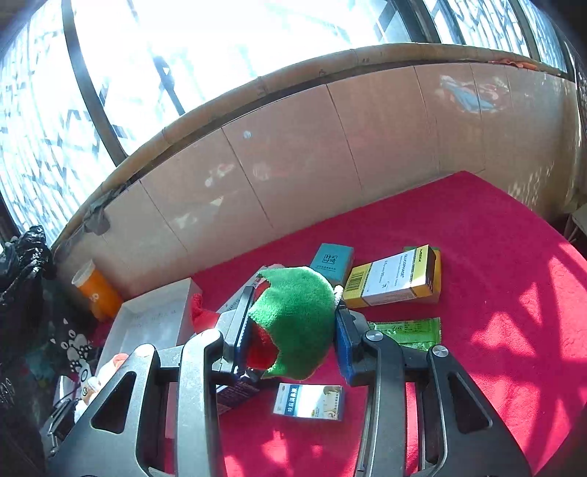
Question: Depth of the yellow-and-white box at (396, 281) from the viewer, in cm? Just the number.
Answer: 21.5

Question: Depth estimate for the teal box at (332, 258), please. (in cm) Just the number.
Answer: 31.1

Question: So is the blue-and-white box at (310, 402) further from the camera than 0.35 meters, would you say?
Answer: No

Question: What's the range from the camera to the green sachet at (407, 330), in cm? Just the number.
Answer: 20.5

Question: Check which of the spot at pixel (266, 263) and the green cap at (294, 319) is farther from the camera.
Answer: spot at pixel (266, 263)

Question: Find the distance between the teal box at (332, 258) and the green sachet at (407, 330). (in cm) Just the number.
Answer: 14.4

